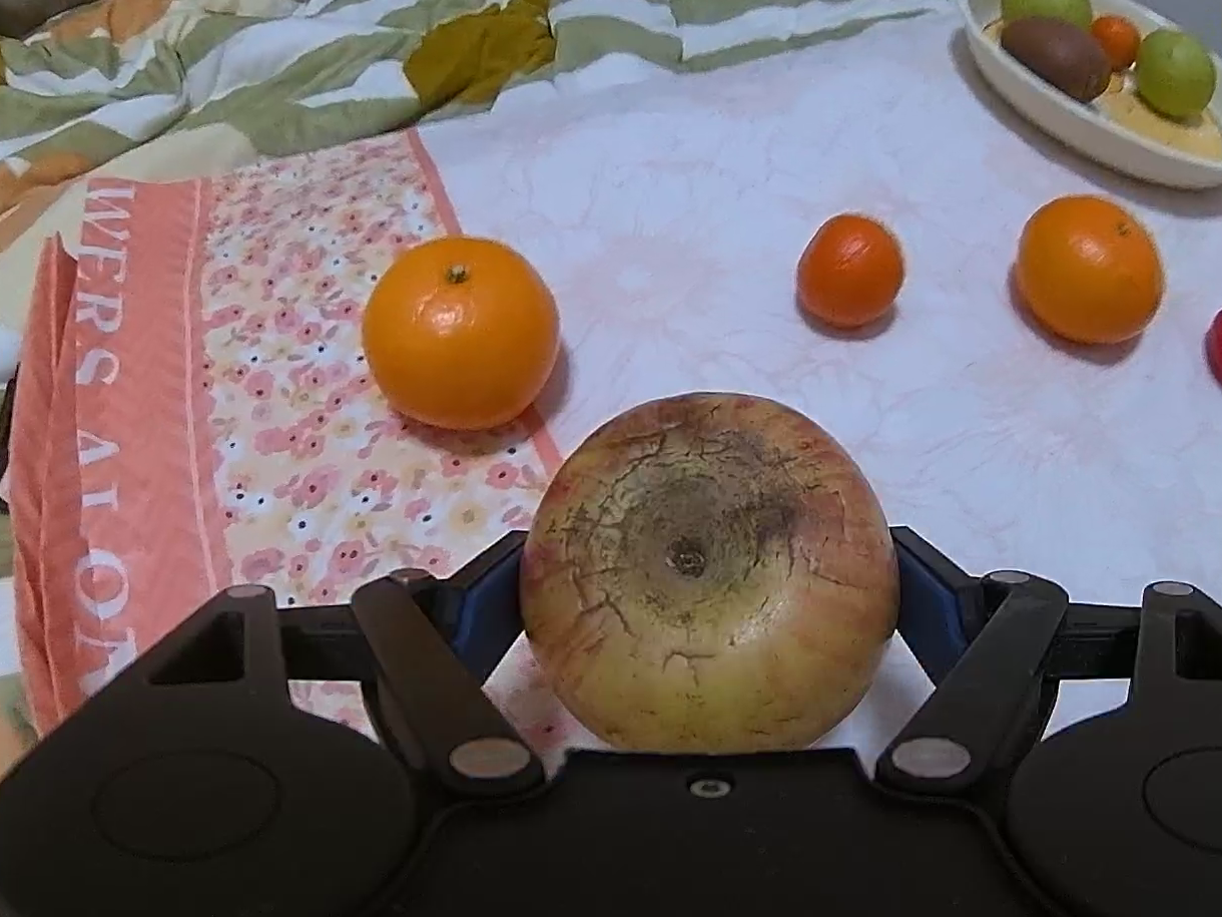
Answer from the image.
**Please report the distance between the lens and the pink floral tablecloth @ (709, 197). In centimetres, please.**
Roughly 29.1 centimetres

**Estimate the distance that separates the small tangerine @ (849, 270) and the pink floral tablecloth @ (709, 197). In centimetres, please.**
Roughly 8.0 centimetres

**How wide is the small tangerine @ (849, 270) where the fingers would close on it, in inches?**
Roughly 1.4 inches

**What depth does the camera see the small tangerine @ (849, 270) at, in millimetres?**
Roughly 235 millimetres

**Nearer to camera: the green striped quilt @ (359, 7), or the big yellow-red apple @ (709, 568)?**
The big yellow-red apple

